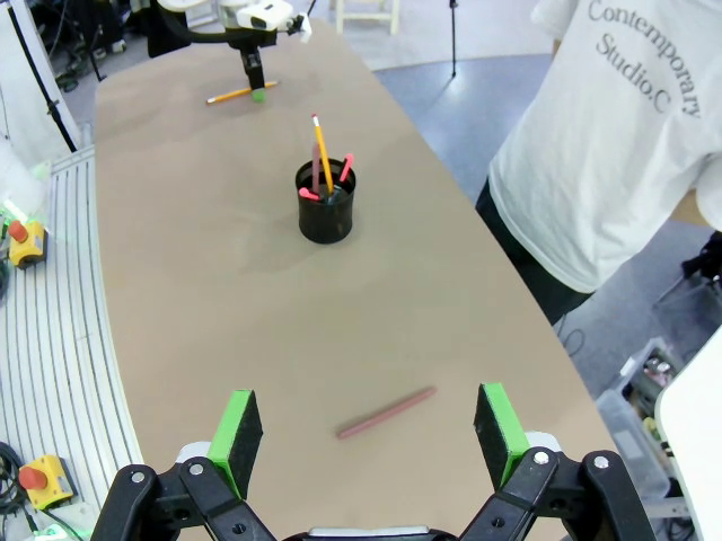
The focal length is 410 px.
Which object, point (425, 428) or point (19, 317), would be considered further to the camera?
point (19, 317)

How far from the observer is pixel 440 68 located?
235.6 centimetres

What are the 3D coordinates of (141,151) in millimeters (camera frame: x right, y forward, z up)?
(-415, 667, 253)

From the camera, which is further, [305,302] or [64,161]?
[64,161]

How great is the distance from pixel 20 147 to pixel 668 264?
3440 millimetres

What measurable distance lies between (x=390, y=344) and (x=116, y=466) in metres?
0.494

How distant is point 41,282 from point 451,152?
1.877 m

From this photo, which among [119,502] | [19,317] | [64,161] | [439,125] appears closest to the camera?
[119,502]

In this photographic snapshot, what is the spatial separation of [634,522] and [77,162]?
3.721ft

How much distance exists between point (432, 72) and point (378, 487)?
2.488 meters

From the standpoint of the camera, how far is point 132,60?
7.160ft

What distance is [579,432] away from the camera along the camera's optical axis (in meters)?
0.501

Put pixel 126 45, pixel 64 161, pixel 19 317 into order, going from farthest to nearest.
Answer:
pixel 126 45
pixel 64 161
pixel 19 317

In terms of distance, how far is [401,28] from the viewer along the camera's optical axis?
2551 millimetres

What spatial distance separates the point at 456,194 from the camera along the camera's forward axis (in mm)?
670

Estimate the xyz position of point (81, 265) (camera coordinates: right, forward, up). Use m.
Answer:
(-0.570, 0.699, 0.042)

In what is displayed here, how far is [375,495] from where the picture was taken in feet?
1.493

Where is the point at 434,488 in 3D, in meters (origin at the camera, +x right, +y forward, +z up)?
(0.091, 0.462, -0.252)

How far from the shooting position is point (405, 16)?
2647mm

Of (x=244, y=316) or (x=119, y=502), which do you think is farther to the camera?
(x=244, y=316)

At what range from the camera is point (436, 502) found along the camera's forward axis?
45.4cm

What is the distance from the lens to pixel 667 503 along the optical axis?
63.7 centimetres

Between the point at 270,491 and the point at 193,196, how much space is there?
0.468m
